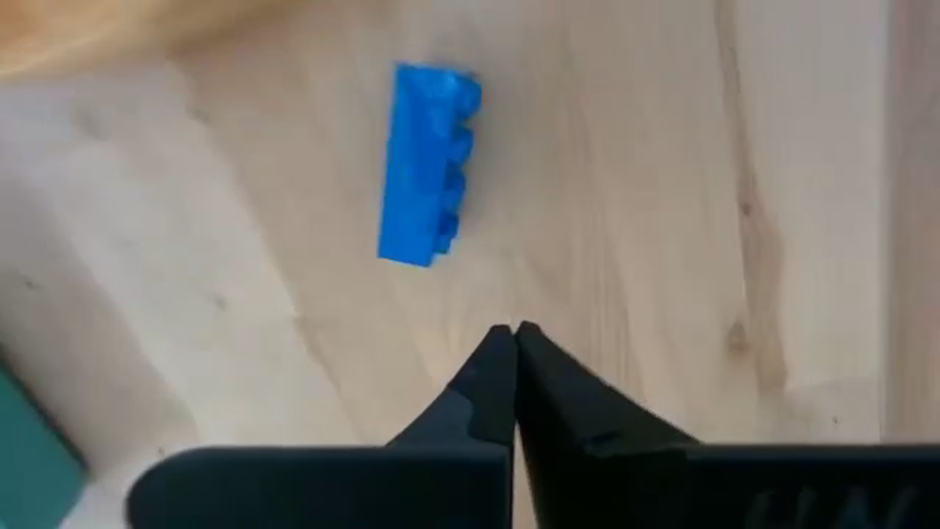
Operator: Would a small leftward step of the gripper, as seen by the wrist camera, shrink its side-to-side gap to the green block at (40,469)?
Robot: yes
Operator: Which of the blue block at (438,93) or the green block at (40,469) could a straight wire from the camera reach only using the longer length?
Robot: the green block
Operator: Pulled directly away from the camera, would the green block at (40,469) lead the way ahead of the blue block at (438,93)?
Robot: yes
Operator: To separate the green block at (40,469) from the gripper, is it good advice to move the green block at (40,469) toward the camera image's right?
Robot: no
